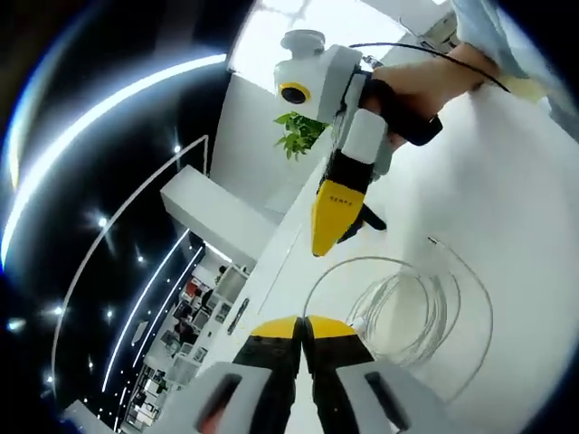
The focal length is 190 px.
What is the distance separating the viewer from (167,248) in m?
3.754

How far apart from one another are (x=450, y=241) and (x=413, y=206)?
0.071 metres

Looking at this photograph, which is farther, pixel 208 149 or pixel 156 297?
pixel 156 297

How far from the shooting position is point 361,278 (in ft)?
0.588

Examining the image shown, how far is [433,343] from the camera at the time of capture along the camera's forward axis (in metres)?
0.074

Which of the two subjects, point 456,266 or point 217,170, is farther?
point 217,170

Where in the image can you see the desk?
(507, 190)

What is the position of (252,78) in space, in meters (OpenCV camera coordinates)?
(-0.594, -1.959, 1.886)

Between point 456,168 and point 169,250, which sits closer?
point 456,168

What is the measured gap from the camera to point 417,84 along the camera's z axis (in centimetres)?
9.5

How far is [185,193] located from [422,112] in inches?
120.03

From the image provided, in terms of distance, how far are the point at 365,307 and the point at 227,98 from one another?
3.080 meters

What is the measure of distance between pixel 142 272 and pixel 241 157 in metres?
3.377

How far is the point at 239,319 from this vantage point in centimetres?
55.3

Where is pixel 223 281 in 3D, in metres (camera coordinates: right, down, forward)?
(-0.827, 0.604, 1.960)

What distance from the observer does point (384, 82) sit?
0.312 ft

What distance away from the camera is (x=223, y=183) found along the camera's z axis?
3.655 meters

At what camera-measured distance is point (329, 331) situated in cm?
8.5
